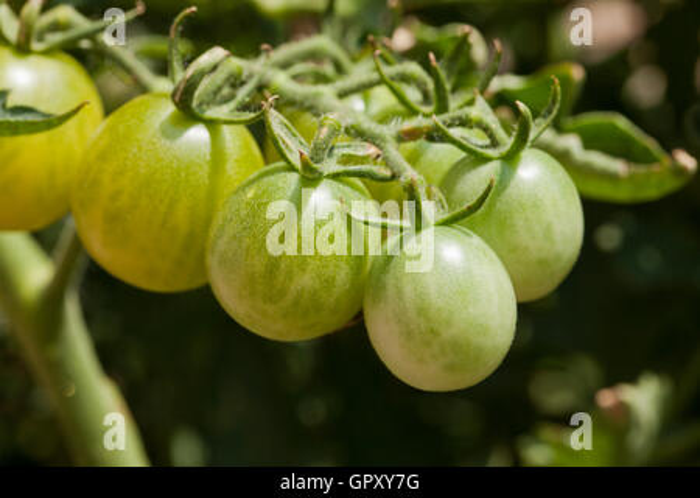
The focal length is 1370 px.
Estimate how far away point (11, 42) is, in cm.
24.5
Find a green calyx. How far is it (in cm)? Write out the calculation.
Pixel: (209, 83)
Edges: (170, 30), (245, 123)
Size in pixels = √((245 − 170)² + (123 − 30)²) = 119 px
True size ≈ 2.0 cm
Distance = focal length × true size ÷ size in pixels = 1370 × 2.0 ÷ 119 = 23.0 cm
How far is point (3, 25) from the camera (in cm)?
24.5
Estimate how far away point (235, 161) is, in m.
0.231
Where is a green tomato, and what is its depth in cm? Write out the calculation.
Pixel: (157, 192)
Edges: (119, 277), (190, 119)
Size in pixels = √((190 − 119)² + (277 − 119)²) = 173 px
True size ≈ 2.9 cm
Distance = focal length × true size ÷ size in pixels = 1370 × 2.9 ÷ 173 = 23.0 cm
